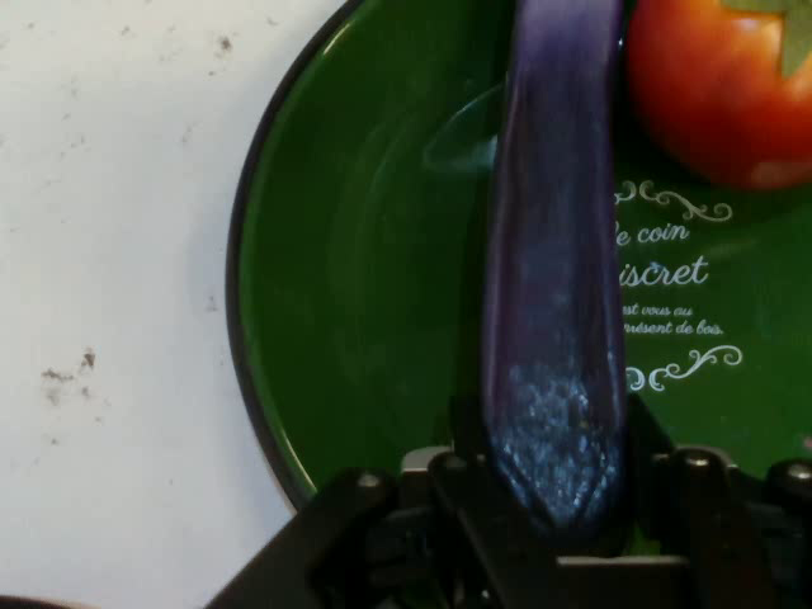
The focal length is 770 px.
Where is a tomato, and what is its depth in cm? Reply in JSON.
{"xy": [723, 83], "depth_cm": 18.8}
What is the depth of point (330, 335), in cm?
22.2
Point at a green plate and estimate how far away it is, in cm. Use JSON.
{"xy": [368, 292], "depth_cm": 23.0}
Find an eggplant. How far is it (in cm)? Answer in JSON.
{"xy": [555, 292], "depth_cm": 18.1}
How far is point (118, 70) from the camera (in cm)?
26.4
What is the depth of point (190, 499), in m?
0.222
